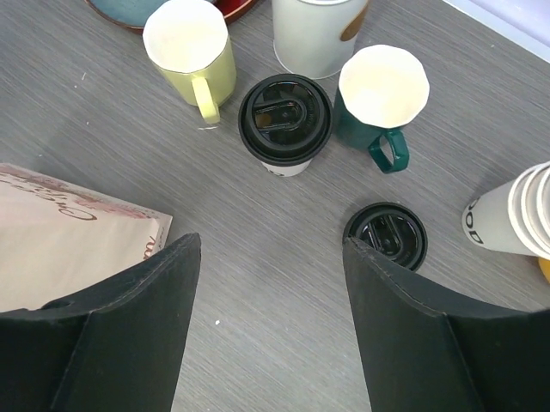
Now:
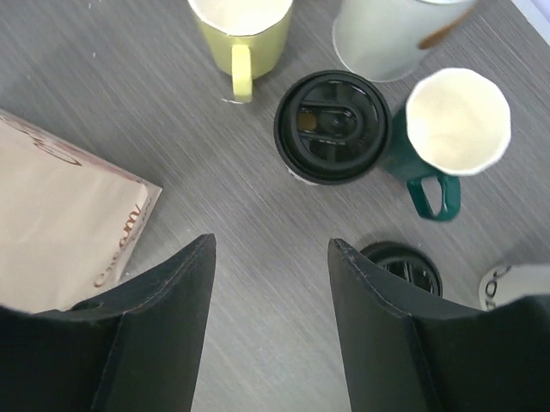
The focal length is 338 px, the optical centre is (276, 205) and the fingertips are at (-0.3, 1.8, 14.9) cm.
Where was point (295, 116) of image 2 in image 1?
[252, 118]
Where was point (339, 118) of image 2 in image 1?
[288, 110]
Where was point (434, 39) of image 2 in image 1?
[351, 29]
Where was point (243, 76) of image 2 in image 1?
[206, 102]
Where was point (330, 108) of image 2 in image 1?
[277, 104]
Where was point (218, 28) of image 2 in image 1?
[177, 70]
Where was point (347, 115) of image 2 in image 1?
[292, 105]
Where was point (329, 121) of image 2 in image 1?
[280, 114]
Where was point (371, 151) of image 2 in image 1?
[319, 127]
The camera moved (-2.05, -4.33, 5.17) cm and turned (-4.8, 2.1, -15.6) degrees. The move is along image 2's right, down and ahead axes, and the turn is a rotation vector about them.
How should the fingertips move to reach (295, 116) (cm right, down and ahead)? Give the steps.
Same point in image 1: (252, 118)
Lens distortion: small
Without the rotation = (252, 118) rotated by (4.8, -2.1, 15.6) degrees = (268, 82)
Parallax in y = 82 - 116 = -34 px
Pixels from centre = 82 - 205 = -123 px
Depth = (focal length × move down - pixels from centre × move ahead) / parallax = (338 × (-4.33) - (-123) × 5.17) / (-34) = (-1463.54 - (-635.91)) / (-34) = -827.63 / (-34) = 24.3 cm
Right of the camera = (x - centre x) × depth / focal length = (295 - 276) × 24.3 / 338 = 1.4 cm
Down from the camera = (y - centre y) × depth / focal length = (116 - 205) × 24.3 / 338 = -6.4 cm
Offset = (right, down, depth) - fingertips = (1.4, -6.4, 24.3) - (-0.3, 1.8, 14.9) = (1.7, -8.2, 9.4) cm
Between the fingers? no
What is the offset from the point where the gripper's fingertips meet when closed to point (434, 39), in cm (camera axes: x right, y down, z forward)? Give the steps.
Same point in image 1: (351, 29)
Lens distortion: small
Without the rotation = (351, 29) rotated by (4.8, -2.1, 15.6) degrees = (391, 20)
Parallax in x = 391 - 434 = -43 px
Pixels from centre = 391 - 276 = 115 px
Depth = (focal length × move right - pixels from centre × move ahead) / parallax = (338 × (-2.05) - 115 × 5.17) / (-43) = (-692.9 - 594.55) / (-43) = -1287.45 / (-43) = 29.9 cm
Right of the camera ≈ 14.2 cm
Down from the camera ≈ -14.9 cm
Offset = (right, down, depth) - fingertips = (14.2, -14.9, 29.9) - (-0.3, 1.8, 14.9) = (14.5, -16.7, 15.0) cm
Between the fingers? no
